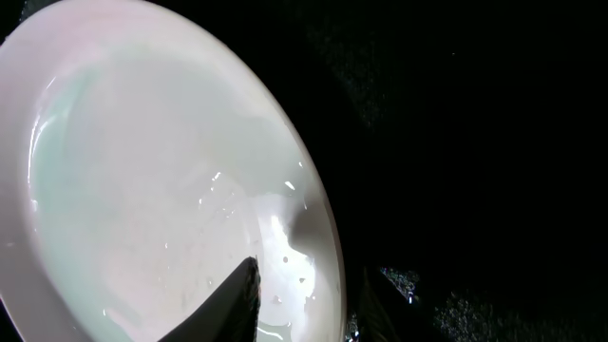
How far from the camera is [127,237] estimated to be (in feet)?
0.44

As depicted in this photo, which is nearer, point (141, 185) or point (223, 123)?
point (223, 123)

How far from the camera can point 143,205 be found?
5.02 inches

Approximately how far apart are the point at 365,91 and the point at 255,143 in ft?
0.13

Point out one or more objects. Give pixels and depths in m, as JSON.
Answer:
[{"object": "white plate", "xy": [143, 171], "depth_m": 0.124}]

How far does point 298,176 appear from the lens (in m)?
0.10

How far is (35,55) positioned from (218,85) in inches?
3.54

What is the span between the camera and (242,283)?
0.07 metres

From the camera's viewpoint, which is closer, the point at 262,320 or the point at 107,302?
the point at 262,320

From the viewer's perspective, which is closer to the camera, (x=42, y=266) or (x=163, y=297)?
(x=163, y=297)

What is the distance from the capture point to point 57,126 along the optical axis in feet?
0.47

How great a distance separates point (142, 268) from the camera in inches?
5.29

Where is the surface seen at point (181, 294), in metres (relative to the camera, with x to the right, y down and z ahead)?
(-0.050, 0.052, 0.128)

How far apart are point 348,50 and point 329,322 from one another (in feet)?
0.29

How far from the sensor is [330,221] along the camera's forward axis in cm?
9.3

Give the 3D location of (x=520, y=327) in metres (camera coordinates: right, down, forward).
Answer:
(0.064, 0.046, 0.090)

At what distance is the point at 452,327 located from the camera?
9.7 cm

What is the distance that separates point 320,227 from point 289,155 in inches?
0.96
